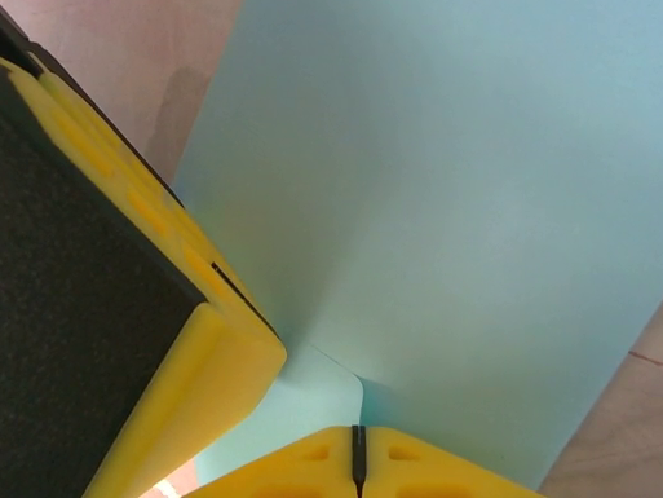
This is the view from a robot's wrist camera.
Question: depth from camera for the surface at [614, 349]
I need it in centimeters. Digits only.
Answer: 7.5

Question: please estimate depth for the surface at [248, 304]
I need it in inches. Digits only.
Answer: 3.7

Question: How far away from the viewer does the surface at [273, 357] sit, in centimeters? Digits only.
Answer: 8.7

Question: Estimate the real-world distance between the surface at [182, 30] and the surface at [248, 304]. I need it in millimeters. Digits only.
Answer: 66

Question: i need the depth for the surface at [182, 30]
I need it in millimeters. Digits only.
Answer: 116

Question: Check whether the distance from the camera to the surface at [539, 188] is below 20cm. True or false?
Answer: True

